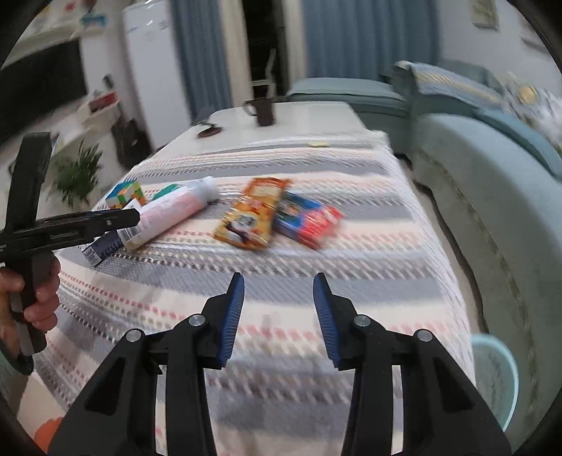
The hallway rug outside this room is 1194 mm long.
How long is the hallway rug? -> 1194 mm
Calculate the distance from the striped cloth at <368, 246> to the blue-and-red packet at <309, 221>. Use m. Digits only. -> 0.076
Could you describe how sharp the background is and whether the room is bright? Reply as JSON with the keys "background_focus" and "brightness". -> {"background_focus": "soft and blurry", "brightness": "bright"}
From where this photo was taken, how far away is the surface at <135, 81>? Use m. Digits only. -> 1.316
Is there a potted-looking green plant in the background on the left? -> Yes, there is.
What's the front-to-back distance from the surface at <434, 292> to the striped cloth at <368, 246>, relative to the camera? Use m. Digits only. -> 0.061
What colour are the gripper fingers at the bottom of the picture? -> Black
